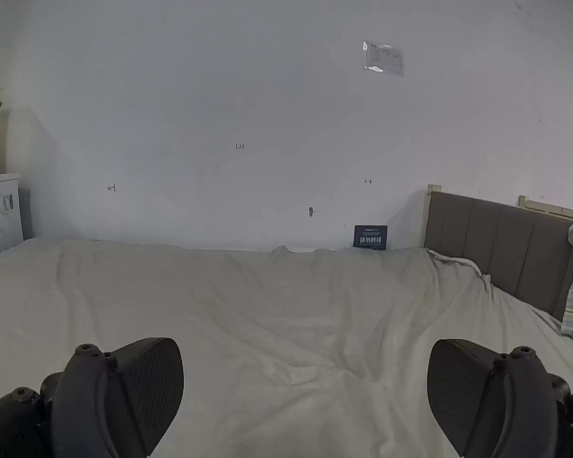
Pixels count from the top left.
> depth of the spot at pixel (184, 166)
The spot at pixel (184, 166) is at a depth of 1158 mm.
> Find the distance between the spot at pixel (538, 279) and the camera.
The z-distance from the camera to the spot at pixel (538, 279) is 537 mm.
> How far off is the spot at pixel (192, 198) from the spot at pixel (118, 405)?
The vector from the spot at pixel (118, 405) to the spot at pixel (192, 198) has a length of 1212 mm.
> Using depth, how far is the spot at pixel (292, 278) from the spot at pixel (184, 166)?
Straight-line distance, the spot at pixel (292, 278) to the spot at pixel (184, 166): 709 mm.
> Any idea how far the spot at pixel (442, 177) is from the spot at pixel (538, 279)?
The spot at pixel (442, 177) and the spot at pixel (538, 279) sit about 851 mm from each other.
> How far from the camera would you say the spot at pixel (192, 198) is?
Relative to the camera, the spot at pixel (192, 198) sits at a depth of 1191 mm.
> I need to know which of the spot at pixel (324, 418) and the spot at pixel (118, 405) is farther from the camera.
Comparing the spot at pixel (118, 405) and the spot at pixel (324, 418), the more distant object is the spot at pixel (324, 418).
